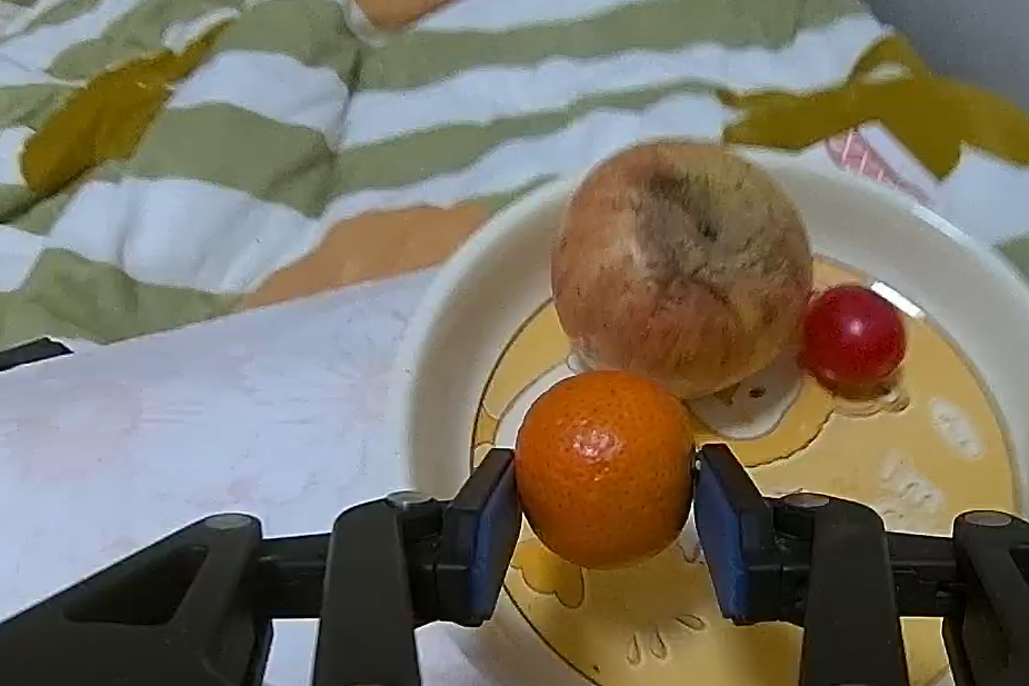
Locate the small round orange mandarin first; is the small glossy red cherry tomato at column 853, row 337 on its left or right side in the image?

right

Based on the image, is the small round orange mandarin more than 2.3 in across?

No

The small glossy red cherry tomato at column 853, row 337 is where the small round orange mandarin needs to go. Does it have to move closer to the camera or farther from the camera?

farther

Image-space vertical direction of the small glossy red cherry tomato at column 853, row 337 relative to the small round orange mandarin: up or down?

up

